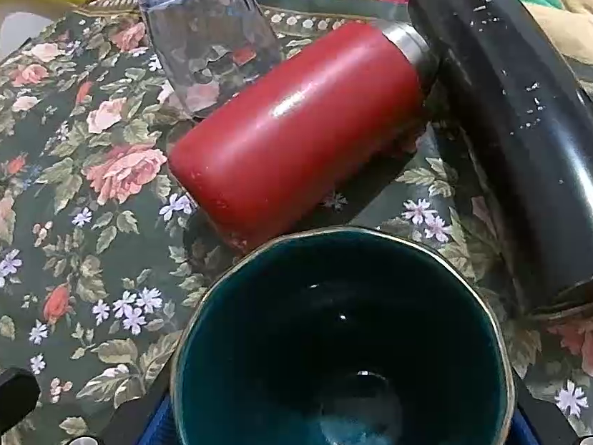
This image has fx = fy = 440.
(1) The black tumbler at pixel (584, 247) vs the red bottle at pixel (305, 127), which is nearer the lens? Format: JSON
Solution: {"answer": "black tumbler"}
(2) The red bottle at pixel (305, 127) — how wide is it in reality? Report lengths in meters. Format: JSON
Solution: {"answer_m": 0.055}
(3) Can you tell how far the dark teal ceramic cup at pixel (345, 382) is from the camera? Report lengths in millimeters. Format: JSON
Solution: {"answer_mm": 133}
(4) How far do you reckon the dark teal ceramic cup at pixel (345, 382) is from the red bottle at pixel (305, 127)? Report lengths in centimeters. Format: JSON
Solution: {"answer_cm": 9.4}
